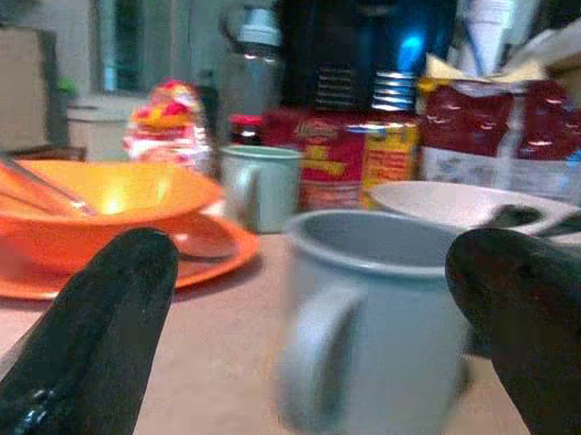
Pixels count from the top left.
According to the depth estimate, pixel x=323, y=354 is 14.8 cm from the camera.
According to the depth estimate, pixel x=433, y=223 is 21.4 cm from the camera.
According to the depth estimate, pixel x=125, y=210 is 37.3 cm from the camera.
